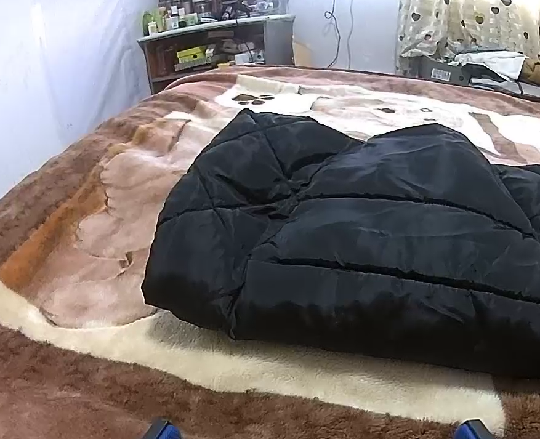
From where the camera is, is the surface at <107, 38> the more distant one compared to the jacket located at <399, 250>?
yes
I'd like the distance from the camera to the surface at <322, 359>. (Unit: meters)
0.296 m
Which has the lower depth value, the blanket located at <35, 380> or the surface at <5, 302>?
the blanket located at <35, 380>
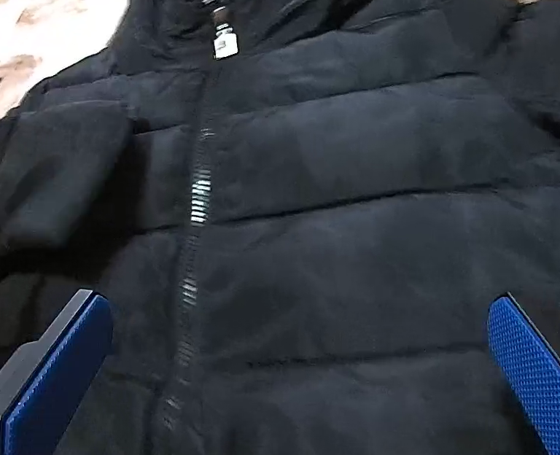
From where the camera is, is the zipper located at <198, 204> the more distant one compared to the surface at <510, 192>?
yes
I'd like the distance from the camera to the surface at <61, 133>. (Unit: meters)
0.255 m
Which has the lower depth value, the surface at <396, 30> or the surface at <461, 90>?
the surface at <461, 90>
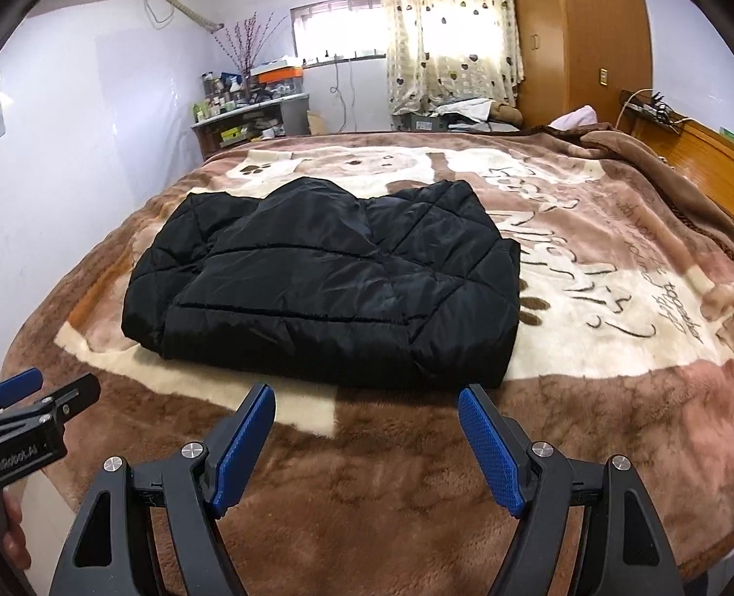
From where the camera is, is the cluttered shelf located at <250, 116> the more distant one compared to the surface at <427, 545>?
yes
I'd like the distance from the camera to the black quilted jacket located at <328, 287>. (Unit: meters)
0.302 m
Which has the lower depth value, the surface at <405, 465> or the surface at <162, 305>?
the surface at <405, 465>
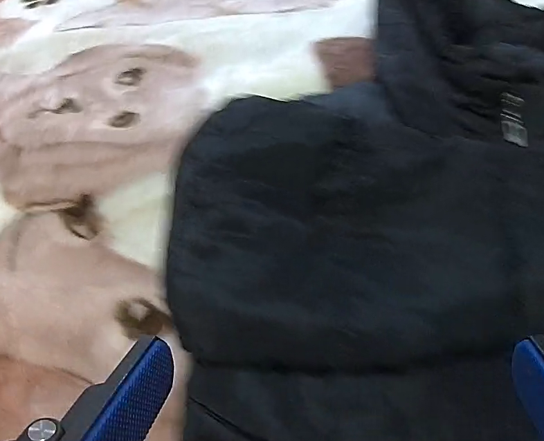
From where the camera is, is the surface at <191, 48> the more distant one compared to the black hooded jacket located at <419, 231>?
yes
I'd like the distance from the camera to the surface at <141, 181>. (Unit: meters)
0.327 m
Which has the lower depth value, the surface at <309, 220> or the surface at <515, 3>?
the surface at <309, 220>
